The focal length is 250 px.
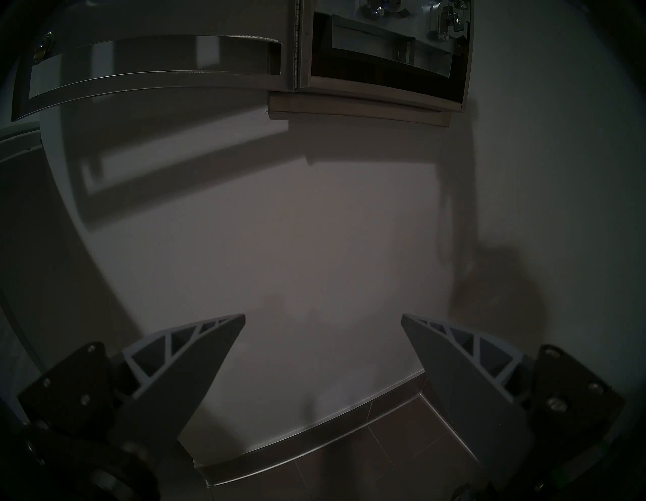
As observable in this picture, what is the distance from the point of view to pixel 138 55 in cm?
20.9

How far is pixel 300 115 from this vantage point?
322 millimetres

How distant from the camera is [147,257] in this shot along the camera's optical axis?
31.4cm

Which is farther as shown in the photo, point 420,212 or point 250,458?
point 250,458

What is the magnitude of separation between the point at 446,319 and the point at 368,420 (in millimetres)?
484

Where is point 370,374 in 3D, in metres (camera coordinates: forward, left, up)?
(0.727, -0.147, -0.375)

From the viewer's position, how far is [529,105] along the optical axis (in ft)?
1.531

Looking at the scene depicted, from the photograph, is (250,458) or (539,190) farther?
(250,458)

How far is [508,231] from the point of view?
1.918 feet

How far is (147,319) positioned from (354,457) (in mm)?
841

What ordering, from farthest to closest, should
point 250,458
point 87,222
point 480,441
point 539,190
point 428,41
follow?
point 250,458
point 539,190
point 428,41
point 87,222
point 480,441

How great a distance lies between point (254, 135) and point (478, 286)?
2.345 feet

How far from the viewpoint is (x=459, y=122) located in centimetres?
44.8

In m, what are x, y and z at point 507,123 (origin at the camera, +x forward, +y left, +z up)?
(0.514, -0.448, 0.310)

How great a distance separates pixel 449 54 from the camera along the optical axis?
0.327m

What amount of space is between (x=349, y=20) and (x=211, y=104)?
0.652ft

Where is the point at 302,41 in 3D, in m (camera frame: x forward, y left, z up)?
(0.236, 0.022, 0.228)

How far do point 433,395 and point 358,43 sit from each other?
1143mm

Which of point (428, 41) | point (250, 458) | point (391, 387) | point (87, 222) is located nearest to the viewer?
point (87, 222)

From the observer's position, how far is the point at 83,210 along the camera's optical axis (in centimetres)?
25.1

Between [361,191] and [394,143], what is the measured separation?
9.8 centimetres

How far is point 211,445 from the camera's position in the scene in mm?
562

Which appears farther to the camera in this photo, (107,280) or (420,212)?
(420,212)
